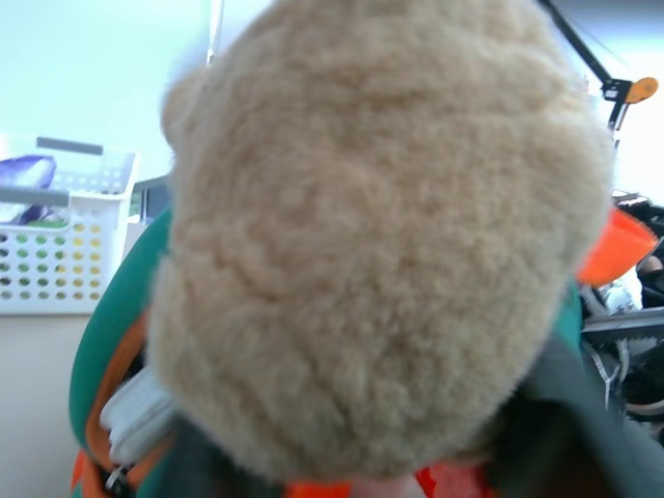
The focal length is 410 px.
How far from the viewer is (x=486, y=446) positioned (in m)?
0.069

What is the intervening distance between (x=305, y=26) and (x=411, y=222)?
0.032 metres

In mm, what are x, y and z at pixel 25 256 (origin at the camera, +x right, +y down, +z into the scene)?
(-296, 6, 390)

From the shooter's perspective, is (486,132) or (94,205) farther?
(94,205)

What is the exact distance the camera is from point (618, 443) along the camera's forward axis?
0.197ft

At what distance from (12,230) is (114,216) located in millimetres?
92

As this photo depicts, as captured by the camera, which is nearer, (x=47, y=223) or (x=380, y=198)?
(x=380, y=198)

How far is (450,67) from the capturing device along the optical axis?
0.058 m

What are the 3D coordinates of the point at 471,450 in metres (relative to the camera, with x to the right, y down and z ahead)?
(0.023, 0.034, 0.068)

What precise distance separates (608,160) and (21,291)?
0.498 meters

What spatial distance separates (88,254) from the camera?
39.9 cm

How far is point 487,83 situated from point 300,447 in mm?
60

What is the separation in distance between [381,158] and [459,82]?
15mm

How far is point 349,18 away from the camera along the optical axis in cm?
5.8

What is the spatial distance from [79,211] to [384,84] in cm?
40.3

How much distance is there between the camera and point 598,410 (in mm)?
63

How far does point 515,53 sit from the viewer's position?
61 mm

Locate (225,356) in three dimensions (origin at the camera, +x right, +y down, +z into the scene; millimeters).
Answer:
(-16, 16, 61)

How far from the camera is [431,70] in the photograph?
5.7 cm

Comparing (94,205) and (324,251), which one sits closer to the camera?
(324,251)

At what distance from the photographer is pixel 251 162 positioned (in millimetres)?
61
